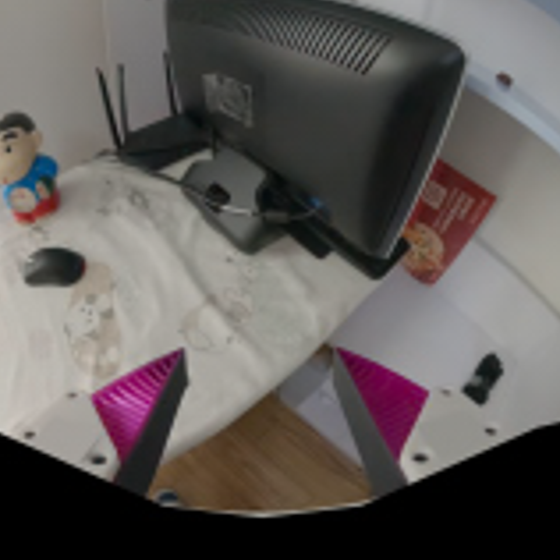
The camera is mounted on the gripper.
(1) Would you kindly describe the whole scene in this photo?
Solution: A dark monitor seen from behind stands on a surface covered with a pale, patterned cloth, along with a cartoon figurine, a black computer mouse and a black device with antennas. To the right, a red printed item and a small black object are on a white surface. Two gripper fingers with pink inner pads reach in from the bottom, and a wood-look floor shows below.
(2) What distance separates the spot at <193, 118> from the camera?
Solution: approx. 0.544m
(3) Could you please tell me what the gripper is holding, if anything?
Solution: Nothing; it is empty.
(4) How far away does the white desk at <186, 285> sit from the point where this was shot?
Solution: approx. 0.460m
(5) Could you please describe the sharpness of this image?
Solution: Somewhat soft and low resolution.
